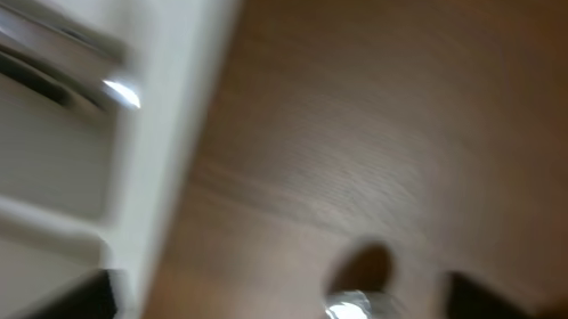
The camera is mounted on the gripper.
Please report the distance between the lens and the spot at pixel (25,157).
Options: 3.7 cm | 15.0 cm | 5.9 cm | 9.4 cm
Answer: 15.0 cm
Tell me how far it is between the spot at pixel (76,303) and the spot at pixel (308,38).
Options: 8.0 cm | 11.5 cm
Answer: 11.5 cm
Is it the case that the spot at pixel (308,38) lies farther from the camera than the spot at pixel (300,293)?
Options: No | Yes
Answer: No
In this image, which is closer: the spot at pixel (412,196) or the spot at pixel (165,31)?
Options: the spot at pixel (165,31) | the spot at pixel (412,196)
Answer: the spot at pixel (165,31)
